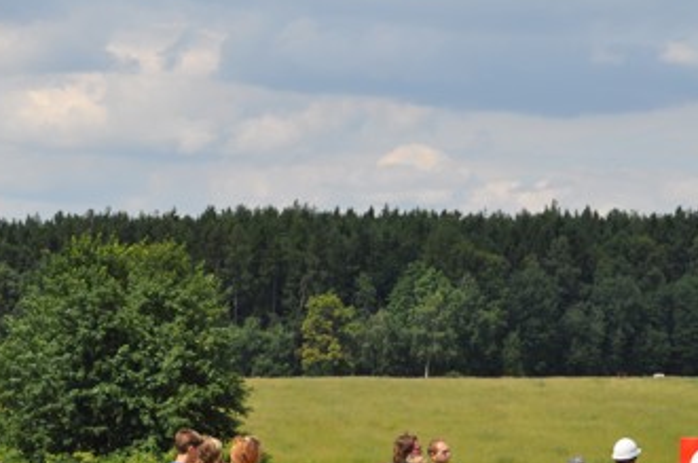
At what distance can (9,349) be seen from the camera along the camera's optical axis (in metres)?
70.2

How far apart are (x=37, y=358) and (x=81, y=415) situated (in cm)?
253

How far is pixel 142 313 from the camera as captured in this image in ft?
218

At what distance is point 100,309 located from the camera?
66.4 meters

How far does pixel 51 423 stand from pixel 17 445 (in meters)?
1.68

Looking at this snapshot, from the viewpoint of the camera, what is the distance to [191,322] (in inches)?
2635

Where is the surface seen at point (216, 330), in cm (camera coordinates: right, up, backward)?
(-449, -339, -6681)

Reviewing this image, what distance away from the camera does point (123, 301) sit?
67.0 m

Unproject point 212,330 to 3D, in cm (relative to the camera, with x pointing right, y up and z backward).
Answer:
(-464, -339, -6688)

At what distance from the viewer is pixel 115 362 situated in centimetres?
6506

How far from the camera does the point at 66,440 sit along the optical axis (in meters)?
65.8

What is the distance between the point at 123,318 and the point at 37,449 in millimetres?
5297

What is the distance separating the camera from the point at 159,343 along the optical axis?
6532 cm

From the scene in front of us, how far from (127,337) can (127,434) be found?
10.9 feet

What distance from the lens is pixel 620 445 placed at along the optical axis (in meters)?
18.7

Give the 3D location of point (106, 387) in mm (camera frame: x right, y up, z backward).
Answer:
(-7847, -5082, -63789)

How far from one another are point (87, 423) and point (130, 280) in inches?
260

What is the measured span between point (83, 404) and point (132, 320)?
3.25 m
